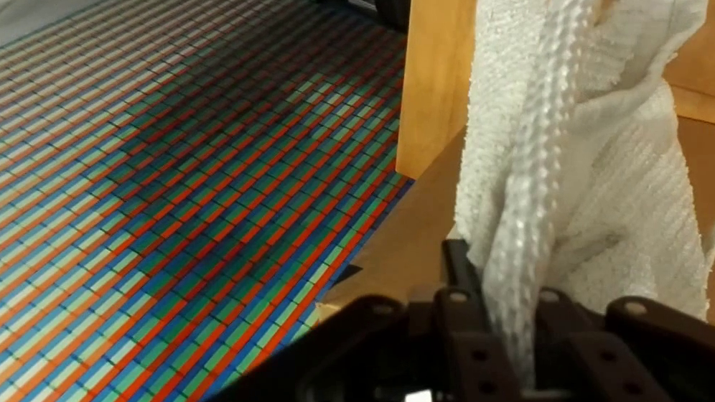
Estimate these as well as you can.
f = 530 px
### the depth at pixel 258,122? I need it in cm. Roughly is fine. Write numbers in words.
One hundred fourteen centimetres.

### Tell me the distance from the viewpoint to pixel 105,397. I need it in cm. Roughly is fine. Write numbers in words.
Seventy-four centimetres.

### what is distance of pixel 215,184 to the camera
I need it in cm. Roughly is fine. Write numbers in words.
One hundred one centimetres.

### Guess how far pixel 464,389 is from the lens. I need it in cm. Roughly is fine. Write numbers in words.
Nine centimetres.

### From the camera, how far is pixel 443,191? I need it in cm. Roughly is fine. Write numbers in words.
Thirty-nine centimetres.

### Quick check: how far is pixel 131,365 from pixel 464,389? I need it in cm. Roughly is fine. Write numbers in words.
Seventy-nine centimetres.

### Of pixel 210,34 and pixel 131,365, which has the smaller depth?
Pixel 131,365.

### Estimate how far pixel 105,397 lies from pixel 443,191 in the physical scene. I need it in cm. Roughly is fine. Write numbers in words.
Sixty centimetres.

